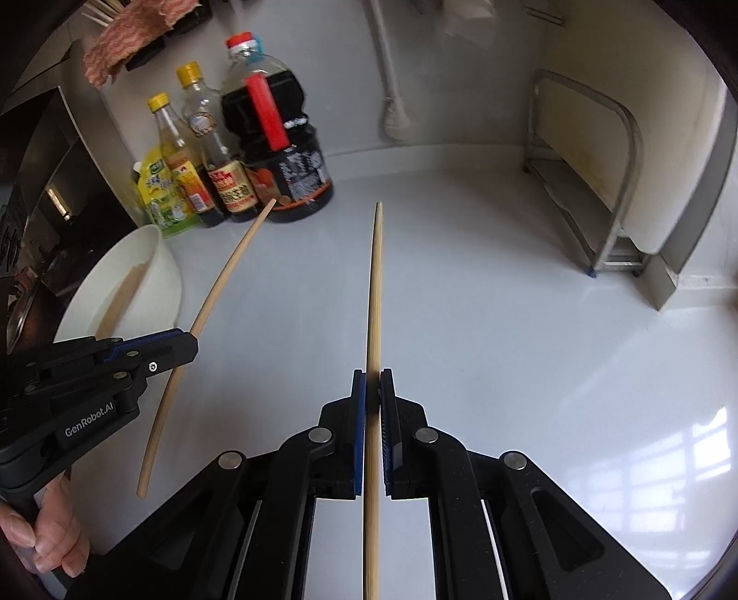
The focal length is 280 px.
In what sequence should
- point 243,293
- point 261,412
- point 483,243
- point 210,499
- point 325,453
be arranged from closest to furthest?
1. point 210,499
2. point 325,453
3. point 261,412
4. point 483,243
5. point 243,293

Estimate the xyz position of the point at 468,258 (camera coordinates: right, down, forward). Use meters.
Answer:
(0.094, -0.054, 0.259)

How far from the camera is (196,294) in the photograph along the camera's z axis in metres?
0.308

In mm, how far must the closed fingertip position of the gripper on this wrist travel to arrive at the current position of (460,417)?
86

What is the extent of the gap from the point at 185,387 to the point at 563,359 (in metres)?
0.342

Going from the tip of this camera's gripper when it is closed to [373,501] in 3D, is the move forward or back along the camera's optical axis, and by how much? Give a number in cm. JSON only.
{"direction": "back", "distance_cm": 3.4}

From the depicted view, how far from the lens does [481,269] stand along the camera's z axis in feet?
0.817

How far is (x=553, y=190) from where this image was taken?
0.268 meters

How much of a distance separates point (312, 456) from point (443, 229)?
0.894 feet

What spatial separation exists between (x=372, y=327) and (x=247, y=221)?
337mm

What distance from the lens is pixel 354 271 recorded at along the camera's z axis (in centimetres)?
27.7

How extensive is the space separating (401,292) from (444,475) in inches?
7.78

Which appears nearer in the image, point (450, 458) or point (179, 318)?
point (450, 458)

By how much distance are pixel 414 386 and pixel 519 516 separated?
6.03 inches

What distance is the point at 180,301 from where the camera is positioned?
310 millimetres

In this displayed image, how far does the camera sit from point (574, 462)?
0.139 m

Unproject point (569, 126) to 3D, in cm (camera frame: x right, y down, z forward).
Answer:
(21.2, -20.1, 19.6)

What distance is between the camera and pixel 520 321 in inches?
8.34

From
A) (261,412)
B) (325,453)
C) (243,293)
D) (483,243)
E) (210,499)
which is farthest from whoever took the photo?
(243,293)

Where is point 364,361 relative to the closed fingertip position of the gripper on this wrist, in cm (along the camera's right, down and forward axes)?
(-0.6, 0.0, 8.9)

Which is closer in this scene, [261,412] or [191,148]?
[261,412]

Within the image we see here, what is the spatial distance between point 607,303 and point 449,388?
18.0 cm

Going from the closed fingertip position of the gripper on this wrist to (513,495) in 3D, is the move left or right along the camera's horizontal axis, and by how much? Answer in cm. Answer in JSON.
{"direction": "right", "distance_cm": 3.4}

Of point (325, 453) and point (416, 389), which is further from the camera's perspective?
point (416, 389)

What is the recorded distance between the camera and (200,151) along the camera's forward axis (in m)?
0.308

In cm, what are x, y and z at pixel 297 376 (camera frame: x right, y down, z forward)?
(-5.9, 5.0, 22.0)

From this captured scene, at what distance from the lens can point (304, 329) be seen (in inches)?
9.70
